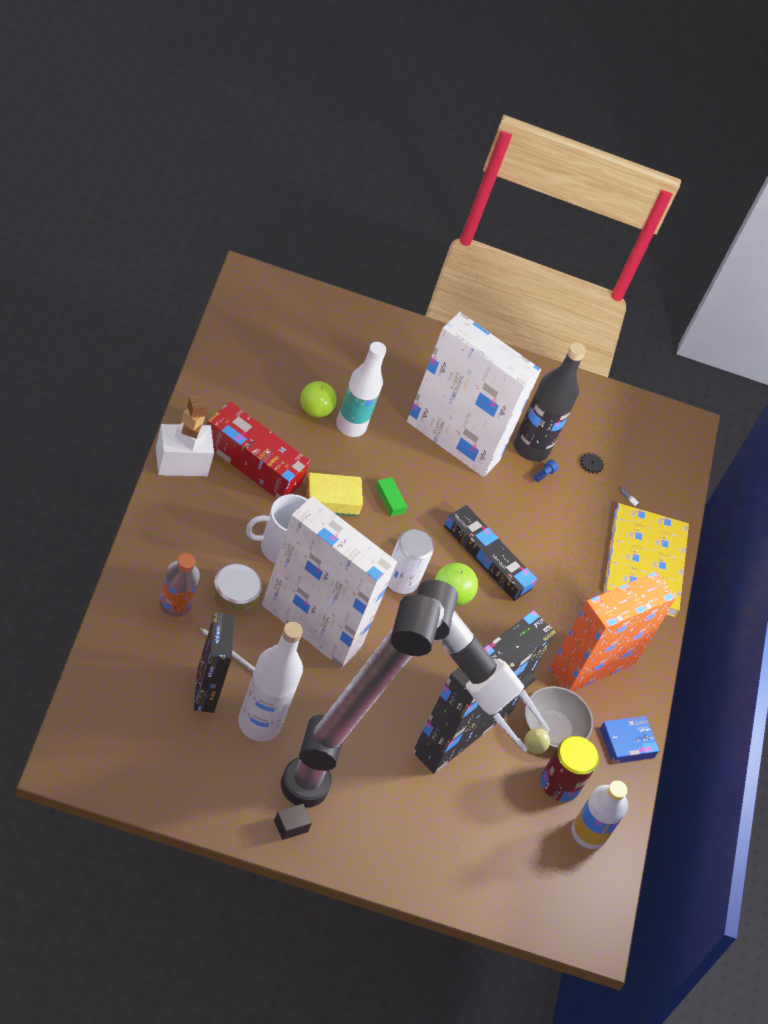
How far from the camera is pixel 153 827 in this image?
341.5 cm

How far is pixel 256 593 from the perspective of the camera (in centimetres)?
368.6

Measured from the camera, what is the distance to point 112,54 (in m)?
5.652

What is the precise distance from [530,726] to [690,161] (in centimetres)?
273.9

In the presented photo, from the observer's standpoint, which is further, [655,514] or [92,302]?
[92,302]

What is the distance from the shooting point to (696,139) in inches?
236.14

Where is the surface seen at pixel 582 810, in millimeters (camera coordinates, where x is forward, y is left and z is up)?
(3548, -339, -510)

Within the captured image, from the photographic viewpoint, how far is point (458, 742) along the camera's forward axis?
3.557 metres

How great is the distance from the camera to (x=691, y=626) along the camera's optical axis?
13.831 ft

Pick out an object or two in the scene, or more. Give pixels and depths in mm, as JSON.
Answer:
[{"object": "can", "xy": [410, 560], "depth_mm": 3710}, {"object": "book", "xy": [646, 550], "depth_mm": 3959}]

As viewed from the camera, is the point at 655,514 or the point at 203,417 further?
the point at 655,514

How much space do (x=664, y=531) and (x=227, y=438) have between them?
2.824ft

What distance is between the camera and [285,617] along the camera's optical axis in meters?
3.691

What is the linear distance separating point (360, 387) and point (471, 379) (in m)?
0.208

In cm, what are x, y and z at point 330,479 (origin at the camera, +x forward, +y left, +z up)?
(386.6, 9.9, 6.0)

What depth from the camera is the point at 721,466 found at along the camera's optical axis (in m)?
5.290

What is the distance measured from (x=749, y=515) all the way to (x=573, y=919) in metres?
0.943
